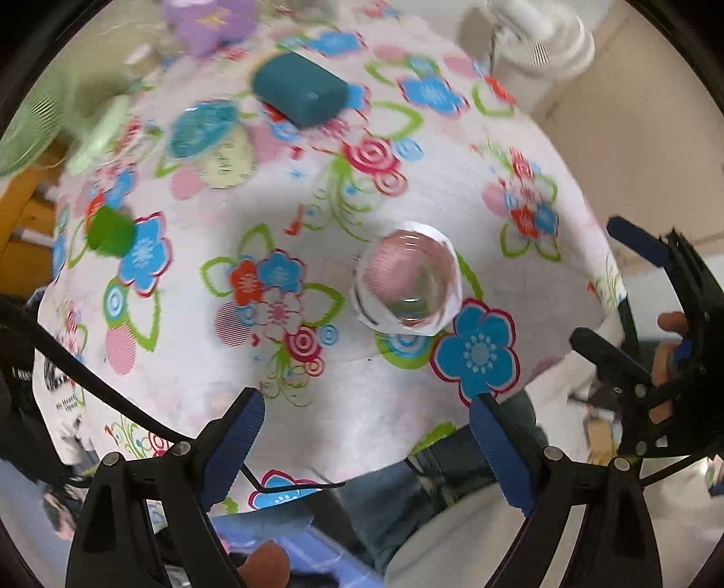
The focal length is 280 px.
Operator: Of the two, the cup at (406, 283) and the point at (191, 176), which one is farther back?
Robot: The point at (191, 176)
Operator: Which object has the greater depth, the point at (431, 538) or the point at (323, 326)?
Robot: The point at (431, 538)
Operator: Could you estimate how far the point at (160, 334) is from the camera?
Robot: 22 cm
Operator: How much depth separates the point at (296, 385) from the point at (588, 418)?
Robot: 73 cm
Operator: Tell me the distance from the viewpoint to the point at (263, 251).
Robot: 23 cm
Operator: Give me the direct distance from the cup at (406, 283) to the point at (191, 176).
Robot: 26 cm
